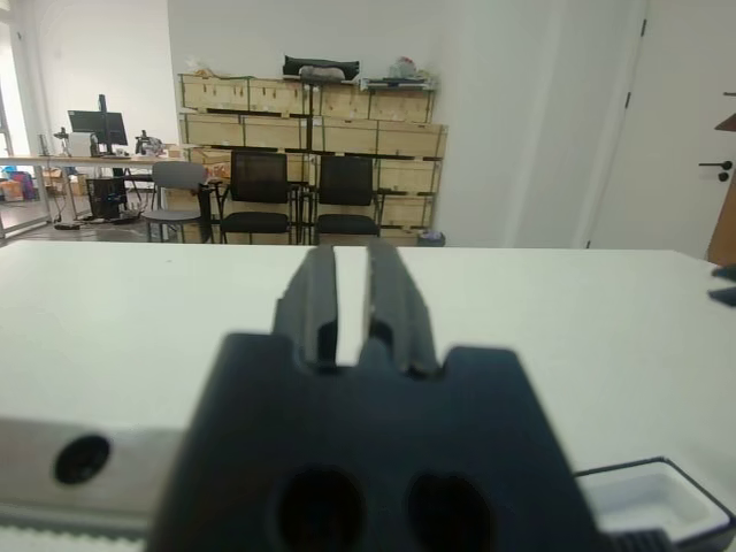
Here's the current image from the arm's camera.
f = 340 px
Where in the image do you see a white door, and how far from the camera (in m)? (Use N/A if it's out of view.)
689,128, 2.00 m

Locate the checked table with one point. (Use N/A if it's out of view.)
N/A

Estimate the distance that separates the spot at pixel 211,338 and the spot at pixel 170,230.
2.11 m

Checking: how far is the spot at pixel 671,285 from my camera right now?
0.55 m

